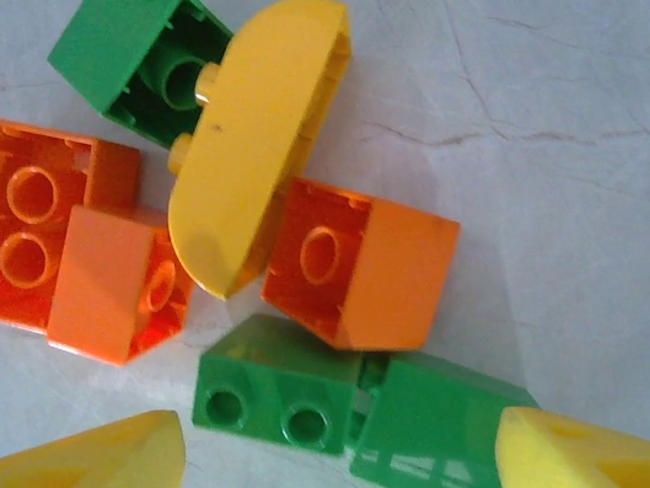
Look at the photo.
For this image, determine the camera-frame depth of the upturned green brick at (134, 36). The picture puts the upturned green brick at (134, 36) at a depth of 101 mm.
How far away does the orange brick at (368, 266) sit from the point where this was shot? The depth of the orange brick at (368, 266) is 96 mm.
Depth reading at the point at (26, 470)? From the lens, the point at (26, 470) is about 69 mm away.
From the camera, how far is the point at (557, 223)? The point at (557, 223) sits 120 mm from the camera.
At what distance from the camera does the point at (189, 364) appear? The z-distance from the camera to the point at (189, 364) is 135 mm.
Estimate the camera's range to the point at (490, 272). The point at (490, 272) is at a depth of 123 mm.
